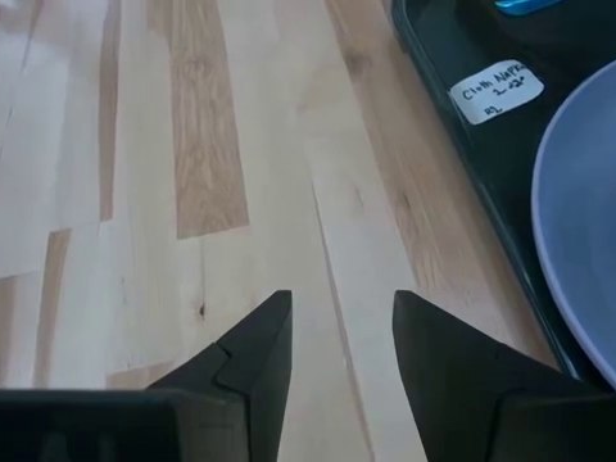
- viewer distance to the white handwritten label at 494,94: 26.6 cm
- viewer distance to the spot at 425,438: 8.3 cm
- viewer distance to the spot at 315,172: 27.1 cm
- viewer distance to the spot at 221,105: 31.3 cm
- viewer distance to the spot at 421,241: 23.7 cm
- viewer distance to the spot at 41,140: 32.0 cm
